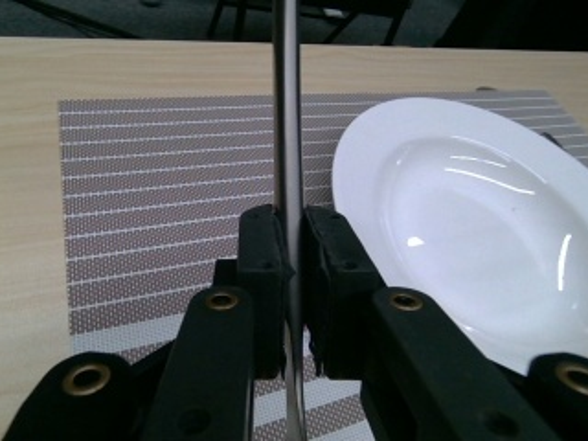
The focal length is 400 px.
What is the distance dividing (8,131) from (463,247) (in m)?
0.28

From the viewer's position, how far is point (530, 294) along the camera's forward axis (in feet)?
0.82

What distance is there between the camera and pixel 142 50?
11.18 inches

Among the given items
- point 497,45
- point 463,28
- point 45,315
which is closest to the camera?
point 45,315

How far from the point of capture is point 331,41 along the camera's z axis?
4.803 feet

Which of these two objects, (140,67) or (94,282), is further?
(140,67)

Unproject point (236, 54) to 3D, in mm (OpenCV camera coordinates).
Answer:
(-47, -133, 314)

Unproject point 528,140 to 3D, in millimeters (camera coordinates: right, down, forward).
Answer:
(165, -57, 297)

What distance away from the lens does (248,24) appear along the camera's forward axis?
146.0 cm

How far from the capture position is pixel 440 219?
0.859ft

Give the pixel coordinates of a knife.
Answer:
(289, 138)

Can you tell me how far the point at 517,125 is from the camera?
0.987 ft

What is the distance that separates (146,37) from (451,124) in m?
1.28

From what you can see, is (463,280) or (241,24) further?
(241,24)

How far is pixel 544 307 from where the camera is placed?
247 mm

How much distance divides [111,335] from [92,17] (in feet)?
4.68

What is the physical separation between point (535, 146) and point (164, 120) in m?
0.26

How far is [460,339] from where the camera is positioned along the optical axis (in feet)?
0.21
